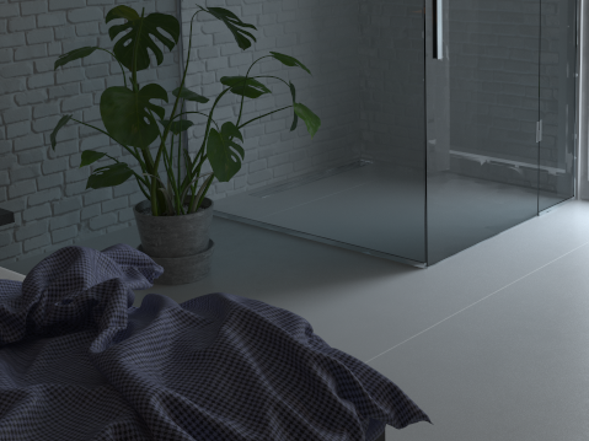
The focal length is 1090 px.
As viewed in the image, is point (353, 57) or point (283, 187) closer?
point (353, 57)

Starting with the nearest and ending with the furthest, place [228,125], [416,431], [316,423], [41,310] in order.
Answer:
[316,423]
[41,310]
[416,431]
[228,125]

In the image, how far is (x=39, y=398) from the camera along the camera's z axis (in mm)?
2075

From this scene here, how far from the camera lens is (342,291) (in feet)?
13.4

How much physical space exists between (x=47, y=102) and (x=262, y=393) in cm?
279

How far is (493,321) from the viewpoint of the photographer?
3.75 metres

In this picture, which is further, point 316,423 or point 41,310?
point 41,310

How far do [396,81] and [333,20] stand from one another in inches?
15.1

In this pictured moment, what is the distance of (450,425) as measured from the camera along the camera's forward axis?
3.08m

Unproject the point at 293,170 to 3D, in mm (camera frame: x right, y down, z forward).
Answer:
(-4, -216, 4671)

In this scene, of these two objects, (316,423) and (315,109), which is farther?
(315,109)

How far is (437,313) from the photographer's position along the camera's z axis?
3.84 meters

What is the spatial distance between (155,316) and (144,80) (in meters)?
2.77

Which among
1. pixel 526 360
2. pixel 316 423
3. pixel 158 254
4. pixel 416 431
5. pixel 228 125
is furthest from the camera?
pixel 158 254

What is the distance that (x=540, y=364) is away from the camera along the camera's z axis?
134 inches

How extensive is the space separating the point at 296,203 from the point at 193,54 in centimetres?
86

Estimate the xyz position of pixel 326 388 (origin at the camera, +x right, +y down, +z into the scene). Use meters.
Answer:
(0.06, 0.32, 2.11)

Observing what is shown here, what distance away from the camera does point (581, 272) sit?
416 centimetres

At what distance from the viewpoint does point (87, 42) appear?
463cm

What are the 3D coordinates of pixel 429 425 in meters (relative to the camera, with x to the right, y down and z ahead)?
(0.38, 0.57, 3.09)

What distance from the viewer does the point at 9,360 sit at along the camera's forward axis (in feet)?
7.74

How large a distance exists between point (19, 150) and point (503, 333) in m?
2.10

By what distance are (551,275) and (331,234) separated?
0.96 metres
